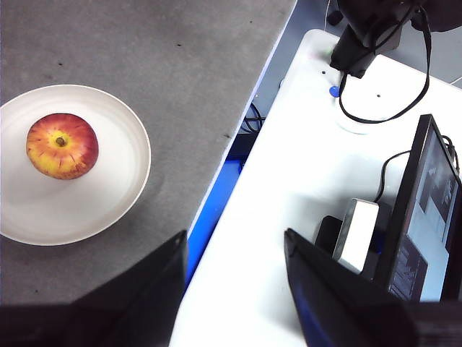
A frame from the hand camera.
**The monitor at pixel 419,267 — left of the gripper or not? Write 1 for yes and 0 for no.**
0

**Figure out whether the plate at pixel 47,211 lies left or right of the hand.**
From what I can see, left.

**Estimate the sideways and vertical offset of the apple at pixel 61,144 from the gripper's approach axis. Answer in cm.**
The in-plane displacement from the gripper axis to the apple at pixel 61,144 amounts to 18.8 centimeters left and 2.3 centimeters down.

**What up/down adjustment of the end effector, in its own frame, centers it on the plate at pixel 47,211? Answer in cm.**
For the arm to point straight at the plate at pixel 47,211, its up/down shift in the end effector's frame is 10.1 centimeters down.

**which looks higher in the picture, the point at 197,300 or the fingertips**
In the picture, the fingertips appear higher than the point at 197,300.

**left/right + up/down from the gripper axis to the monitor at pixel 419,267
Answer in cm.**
The gripper should go 17.7 centimeters right and 12.4 centimeters down.

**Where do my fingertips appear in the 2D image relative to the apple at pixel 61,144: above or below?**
The fingertips appear below the apple at pixel 61,144 in the 2D image.

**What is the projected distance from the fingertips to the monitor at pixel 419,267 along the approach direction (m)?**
0.151 meters from the fingertips.

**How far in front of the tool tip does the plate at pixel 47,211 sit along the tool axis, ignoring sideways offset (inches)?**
About 8.8 inches, forward only.

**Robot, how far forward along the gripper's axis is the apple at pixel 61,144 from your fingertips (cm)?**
Close to 22.9 centimeters.

